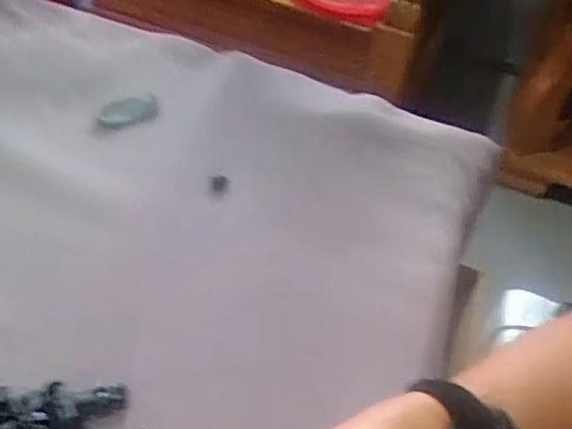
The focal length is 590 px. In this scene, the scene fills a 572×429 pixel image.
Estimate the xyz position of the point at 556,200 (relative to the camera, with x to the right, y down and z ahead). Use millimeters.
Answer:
(664, -33, 1455)

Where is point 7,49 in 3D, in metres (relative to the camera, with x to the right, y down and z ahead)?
(-0.262, -0.155, 0.560)

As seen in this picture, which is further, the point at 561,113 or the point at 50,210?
the point at 561,113

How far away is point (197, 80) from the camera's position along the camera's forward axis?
614 mm

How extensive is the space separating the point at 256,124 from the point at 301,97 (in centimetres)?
12.6

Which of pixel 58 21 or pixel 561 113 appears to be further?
pixel 561 113

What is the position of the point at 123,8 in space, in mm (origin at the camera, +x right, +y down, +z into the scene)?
(-420, -533, 1541)

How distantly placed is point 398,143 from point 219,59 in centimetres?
22.4

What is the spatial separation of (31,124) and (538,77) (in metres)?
1.064

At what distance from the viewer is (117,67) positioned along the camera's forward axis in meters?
0.595

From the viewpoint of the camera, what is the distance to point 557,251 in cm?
147.2

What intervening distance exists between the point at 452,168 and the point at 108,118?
0.303 m

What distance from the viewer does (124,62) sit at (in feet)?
1.960

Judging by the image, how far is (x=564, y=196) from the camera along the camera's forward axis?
4.828 feet

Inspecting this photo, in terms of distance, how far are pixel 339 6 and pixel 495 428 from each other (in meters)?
1.214

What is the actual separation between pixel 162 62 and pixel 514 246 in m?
1.135

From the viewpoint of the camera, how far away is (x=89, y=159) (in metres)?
0.462

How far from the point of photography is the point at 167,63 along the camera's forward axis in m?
0.612

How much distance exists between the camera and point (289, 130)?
1.672 ft

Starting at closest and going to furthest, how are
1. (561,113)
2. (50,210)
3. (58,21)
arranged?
(50,210), (58,21), (561,113)

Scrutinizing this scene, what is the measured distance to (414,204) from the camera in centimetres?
46.7

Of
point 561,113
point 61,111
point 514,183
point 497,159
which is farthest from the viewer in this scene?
point 514,183

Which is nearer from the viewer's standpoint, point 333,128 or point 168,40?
point 333,128
